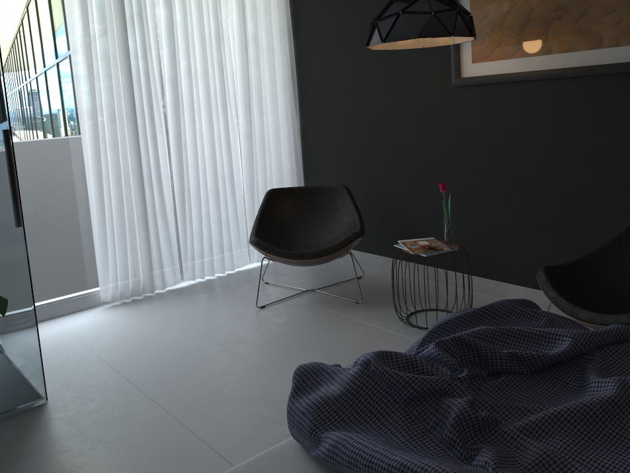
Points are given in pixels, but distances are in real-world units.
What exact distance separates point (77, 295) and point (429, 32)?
9.38 ft

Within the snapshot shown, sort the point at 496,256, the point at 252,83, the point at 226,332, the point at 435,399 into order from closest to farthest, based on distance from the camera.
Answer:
the point at 435,399
the point at 226,332
the point at 496,256
the point at 252,83

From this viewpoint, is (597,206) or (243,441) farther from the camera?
(597,206)

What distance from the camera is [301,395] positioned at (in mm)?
1513

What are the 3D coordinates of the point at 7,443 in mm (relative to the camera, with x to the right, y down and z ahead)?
(-1260, 843, 2466)

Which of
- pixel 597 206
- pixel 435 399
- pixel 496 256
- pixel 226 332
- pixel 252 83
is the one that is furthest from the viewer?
pixel 252 83

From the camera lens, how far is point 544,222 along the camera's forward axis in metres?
3.41

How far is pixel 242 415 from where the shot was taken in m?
2.56

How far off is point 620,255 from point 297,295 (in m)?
2.01

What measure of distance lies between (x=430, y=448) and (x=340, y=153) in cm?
350

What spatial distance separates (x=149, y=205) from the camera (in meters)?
4.19

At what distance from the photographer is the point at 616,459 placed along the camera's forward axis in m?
1.27

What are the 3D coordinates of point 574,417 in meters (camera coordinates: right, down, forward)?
(0.58, 0.40, 1.36)

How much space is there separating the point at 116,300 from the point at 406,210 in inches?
84.4

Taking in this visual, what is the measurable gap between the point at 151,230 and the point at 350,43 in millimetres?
2022

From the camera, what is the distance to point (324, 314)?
3657 millimetres

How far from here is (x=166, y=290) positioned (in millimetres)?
4346

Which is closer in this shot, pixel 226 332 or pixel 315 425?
pixel 315 425

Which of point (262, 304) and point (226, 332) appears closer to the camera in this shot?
point (226, 332)

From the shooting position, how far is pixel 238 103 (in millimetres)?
4510

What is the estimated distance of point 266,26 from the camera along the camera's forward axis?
458 centimetres

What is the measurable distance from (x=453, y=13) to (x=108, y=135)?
2.41 m

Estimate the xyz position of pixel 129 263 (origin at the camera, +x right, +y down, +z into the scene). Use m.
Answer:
(-1.32, 0.19, 4.16)
